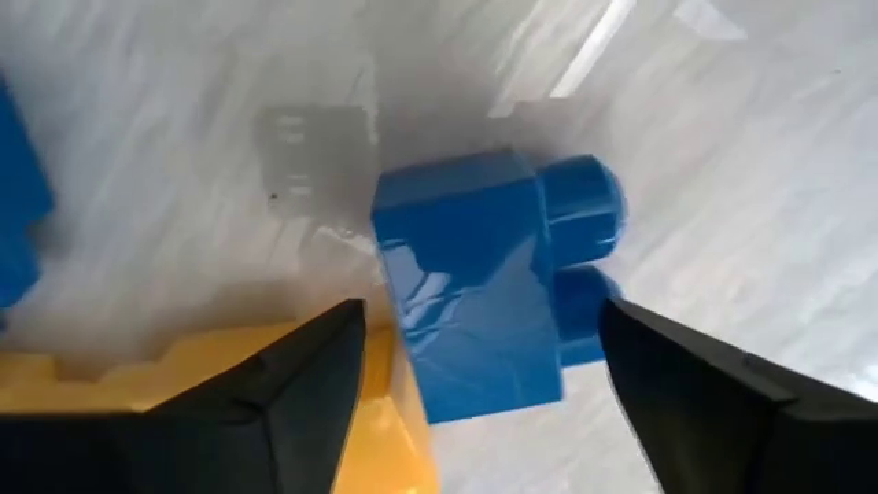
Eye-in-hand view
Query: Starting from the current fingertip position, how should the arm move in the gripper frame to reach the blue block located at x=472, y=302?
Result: 0.1 inches left; 0.3 inches up; 0.2 inches back.
